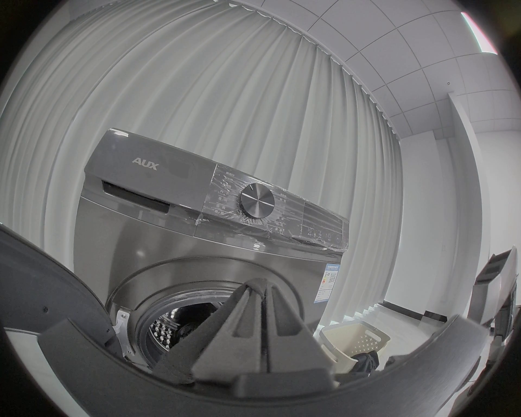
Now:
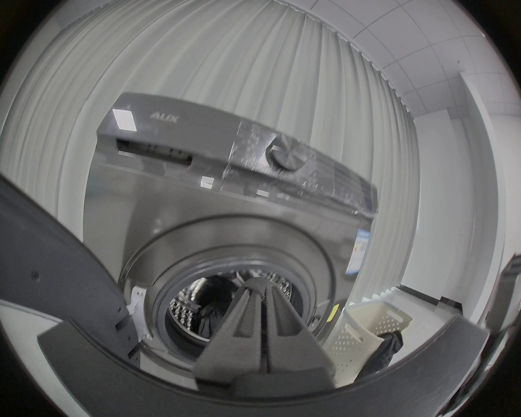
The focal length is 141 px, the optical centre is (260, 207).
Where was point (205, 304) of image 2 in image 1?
[183, 324]
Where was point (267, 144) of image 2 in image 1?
[238, 192]
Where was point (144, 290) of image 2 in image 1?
[127, 313]
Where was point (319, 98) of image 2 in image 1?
[305, 125]
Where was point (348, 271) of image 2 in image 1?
[316, 301]
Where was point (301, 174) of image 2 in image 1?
[269, 219]
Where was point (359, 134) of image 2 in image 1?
[342, 159]
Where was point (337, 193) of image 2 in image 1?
[304, 234]
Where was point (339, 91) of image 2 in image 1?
[326, 117]
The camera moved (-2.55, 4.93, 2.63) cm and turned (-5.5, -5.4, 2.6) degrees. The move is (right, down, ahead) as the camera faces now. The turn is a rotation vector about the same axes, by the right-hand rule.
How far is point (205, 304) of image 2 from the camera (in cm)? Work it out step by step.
In image 1: (183, 324)
Lens distortion: too large to triangulate
Depth ≈ 49.1 cm
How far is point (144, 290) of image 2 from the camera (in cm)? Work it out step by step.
In image 1: (127, 313)
Lens distortion: too large to triangulate
Depth ≈ 16.7 cm
